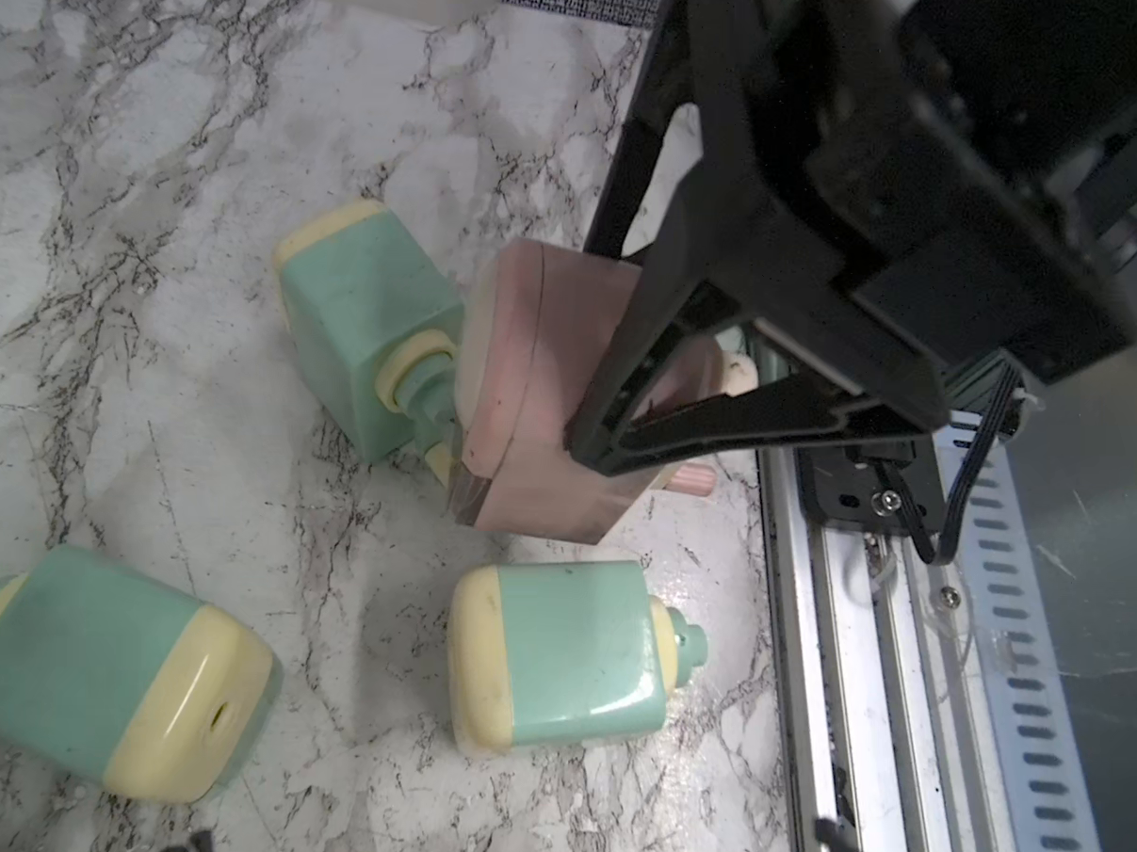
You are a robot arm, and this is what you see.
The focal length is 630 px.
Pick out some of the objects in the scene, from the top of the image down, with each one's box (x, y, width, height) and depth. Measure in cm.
- green and yellow bottle: [272, 200, 191, 283]; 22.3 cm
- green and yellow bottle: [448, 561, 259, 192]; 19.1 cm

